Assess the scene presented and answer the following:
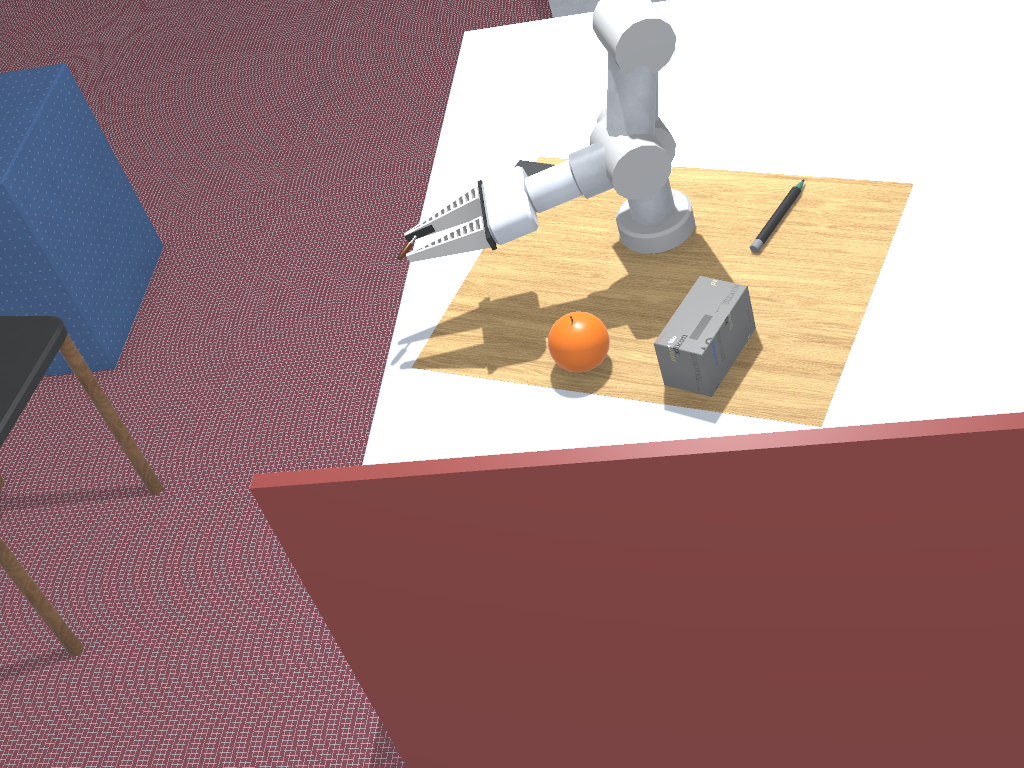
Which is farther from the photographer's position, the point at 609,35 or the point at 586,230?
the point at 586,230

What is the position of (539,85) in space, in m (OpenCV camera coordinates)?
(0.043, -0.461, 2.408)

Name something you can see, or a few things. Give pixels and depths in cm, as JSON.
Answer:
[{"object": "marker", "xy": [776, 217], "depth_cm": 203.8}]

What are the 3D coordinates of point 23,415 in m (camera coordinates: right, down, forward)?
(-1.053, 0.068, 3.360)

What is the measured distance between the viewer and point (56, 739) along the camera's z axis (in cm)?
271.7

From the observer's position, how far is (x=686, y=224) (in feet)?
6.737

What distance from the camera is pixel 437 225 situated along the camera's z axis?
1998 mm

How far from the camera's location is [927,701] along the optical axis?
1.775 m

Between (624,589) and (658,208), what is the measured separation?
1.893 feet

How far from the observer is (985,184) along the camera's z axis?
78.82 inches

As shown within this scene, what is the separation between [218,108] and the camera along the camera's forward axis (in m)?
4.034

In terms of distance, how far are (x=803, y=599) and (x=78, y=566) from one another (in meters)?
1.764

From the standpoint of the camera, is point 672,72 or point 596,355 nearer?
point 596,355

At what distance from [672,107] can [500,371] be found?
551 mm

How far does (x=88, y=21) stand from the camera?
454.7 cm

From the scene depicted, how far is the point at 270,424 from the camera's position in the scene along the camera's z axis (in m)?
3.144

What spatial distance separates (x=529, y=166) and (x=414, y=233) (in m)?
0.276

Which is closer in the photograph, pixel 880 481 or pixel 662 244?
pixel 880 481
